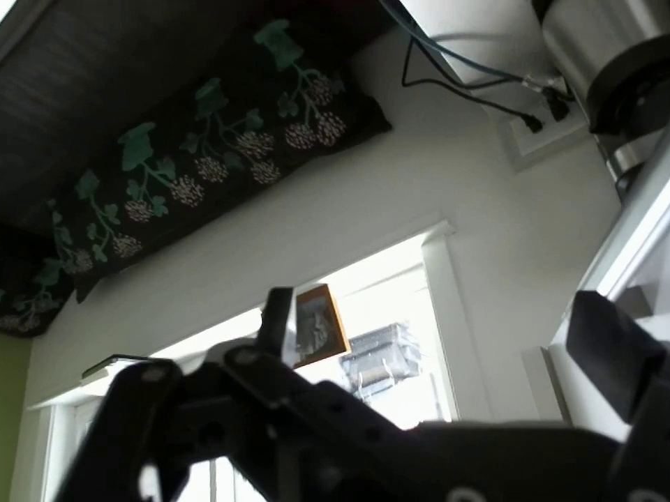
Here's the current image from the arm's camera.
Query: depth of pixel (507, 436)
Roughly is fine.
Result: Estimated at 9 centimetres.
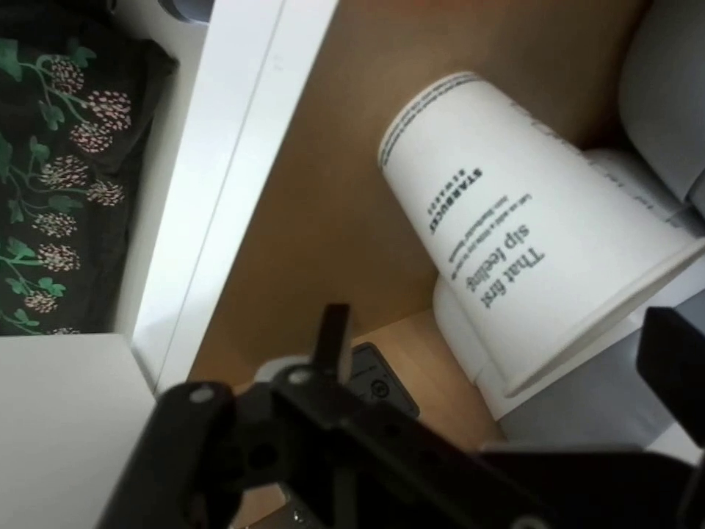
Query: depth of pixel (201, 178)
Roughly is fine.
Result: Estimated at 20 centimetres.
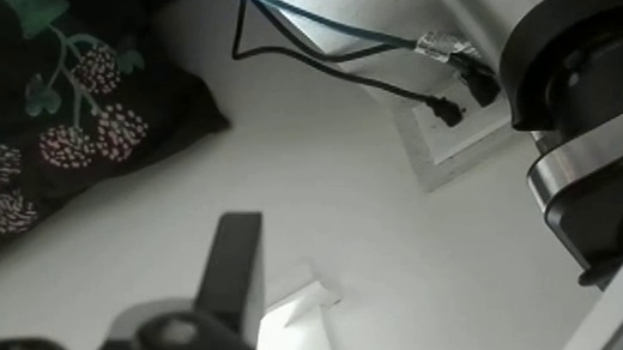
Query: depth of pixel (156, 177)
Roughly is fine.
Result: Estimated at 116 centimetres.
